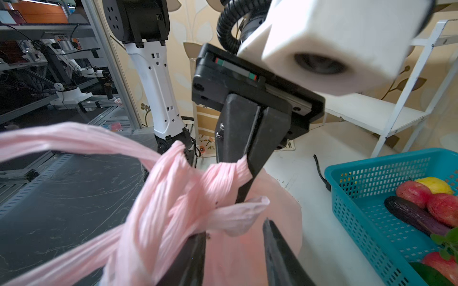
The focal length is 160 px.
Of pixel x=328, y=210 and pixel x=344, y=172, pixel x=328, y=210 is lower.
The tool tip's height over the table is 10.4 inches.
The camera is 14.0 inches above the table.
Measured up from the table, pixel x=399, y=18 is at 14.1 inches.
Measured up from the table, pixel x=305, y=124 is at 11.5 inches.
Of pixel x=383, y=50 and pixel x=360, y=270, pixel x=360, y=270 is lower.
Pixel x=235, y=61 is 13.3 inches above the table.
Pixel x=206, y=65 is 13.3 inches above the table.
